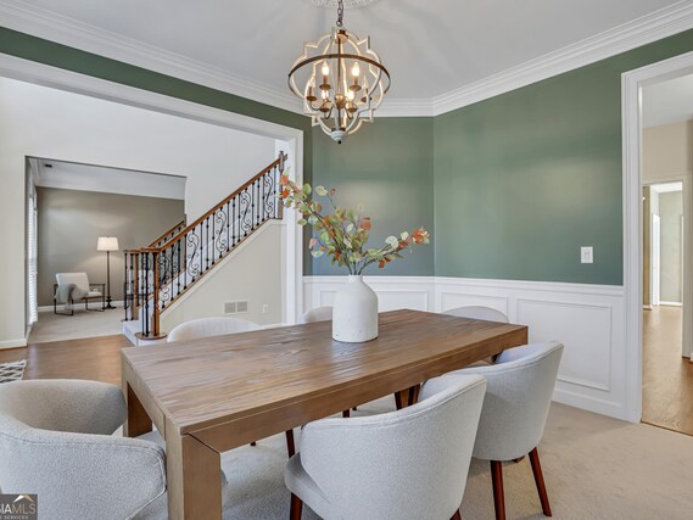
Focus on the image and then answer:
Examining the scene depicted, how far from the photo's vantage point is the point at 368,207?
153 inches

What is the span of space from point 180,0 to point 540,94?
2.81 metres

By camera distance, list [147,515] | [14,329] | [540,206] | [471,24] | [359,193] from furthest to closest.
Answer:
[14,329], [359,193], [540,206], [471,24], [147,515]

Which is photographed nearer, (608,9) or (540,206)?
(608,9)

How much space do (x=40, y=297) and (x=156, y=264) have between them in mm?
5352

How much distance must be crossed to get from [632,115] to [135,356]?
11.2ft

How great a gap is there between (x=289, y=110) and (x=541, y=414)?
3393mm

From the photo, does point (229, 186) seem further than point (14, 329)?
Yes

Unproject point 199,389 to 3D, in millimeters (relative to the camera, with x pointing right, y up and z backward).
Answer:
(-459, -402, -1140)

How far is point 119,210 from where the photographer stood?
8679 mm

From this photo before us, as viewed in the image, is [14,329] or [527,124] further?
[14,329]

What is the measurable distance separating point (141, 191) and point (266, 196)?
4.88m

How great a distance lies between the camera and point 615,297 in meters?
2.66

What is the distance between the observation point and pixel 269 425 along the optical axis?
1.03 m

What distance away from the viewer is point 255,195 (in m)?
5.92

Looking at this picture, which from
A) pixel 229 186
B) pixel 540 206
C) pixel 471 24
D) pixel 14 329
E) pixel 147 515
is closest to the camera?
pixel 147 515

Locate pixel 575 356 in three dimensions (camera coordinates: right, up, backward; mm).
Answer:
(1819, -764, -2879)

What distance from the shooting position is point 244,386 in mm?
1160

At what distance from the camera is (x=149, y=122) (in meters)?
6.13

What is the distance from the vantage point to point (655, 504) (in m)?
1.70

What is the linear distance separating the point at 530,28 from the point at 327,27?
145cm

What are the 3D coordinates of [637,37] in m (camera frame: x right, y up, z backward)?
(2.05, 1.57, -2.55)

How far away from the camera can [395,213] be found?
387 centimetres
